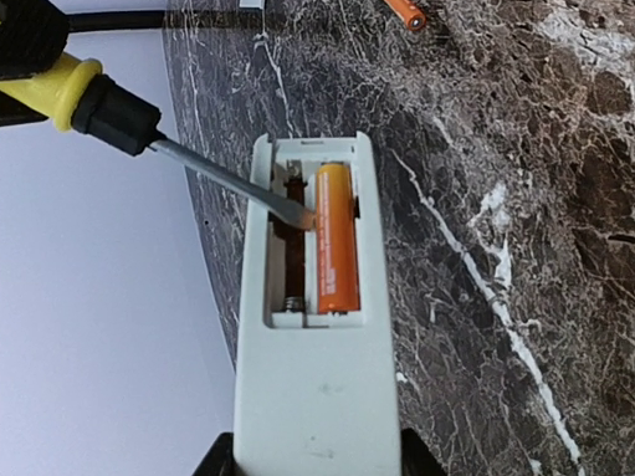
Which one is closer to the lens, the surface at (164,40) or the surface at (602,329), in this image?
The surface at (602,329).
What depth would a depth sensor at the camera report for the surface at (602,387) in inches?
5.2 inches.
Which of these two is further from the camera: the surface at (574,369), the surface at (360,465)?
The surface at (574,369).
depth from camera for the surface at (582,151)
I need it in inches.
5.1 inches.
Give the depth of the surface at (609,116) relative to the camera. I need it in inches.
4.6 inches.
